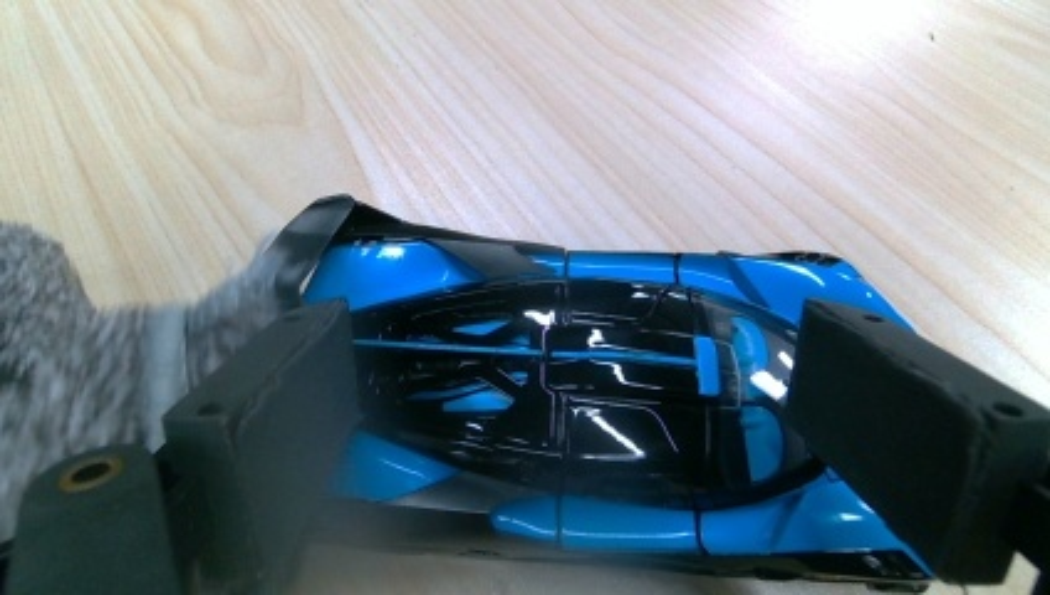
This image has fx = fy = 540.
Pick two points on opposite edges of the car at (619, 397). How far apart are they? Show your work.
Physical size ≈ 6.2 cm
Endpoints: (605, 562), (632, 253)
Apparent size = √((632 − 605)² + (562 − 253)²) = 310 px
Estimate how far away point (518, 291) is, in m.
0.108
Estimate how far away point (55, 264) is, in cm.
14.5
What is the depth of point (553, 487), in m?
0.093
